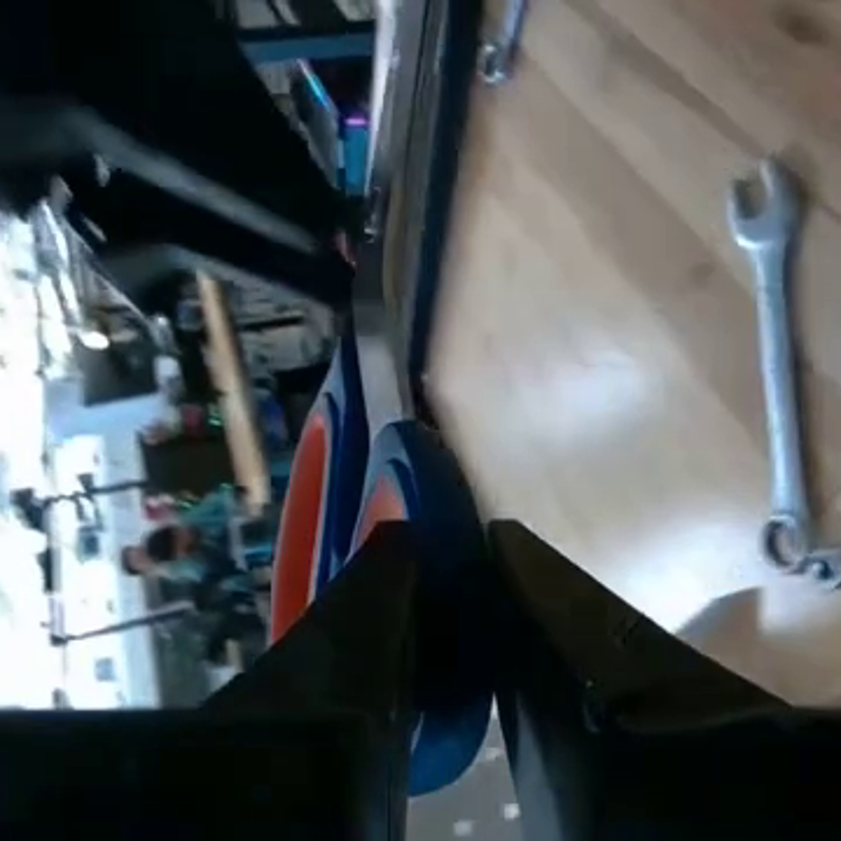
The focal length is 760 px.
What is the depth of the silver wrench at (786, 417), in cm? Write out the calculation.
Physical size ≈ 12.6 cm
Endpoints: (761, 208), (805, 574)
Size in the image = sqrt((805 - 761)^2 + (574 - 208)^2) = 369 px
Distance from the camera = focal length * physical size / size in the image = 760 * 12.6 / 369 = 26.0 cm
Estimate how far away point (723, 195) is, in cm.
27.1
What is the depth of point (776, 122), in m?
0.242
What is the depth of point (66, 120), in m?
0.149
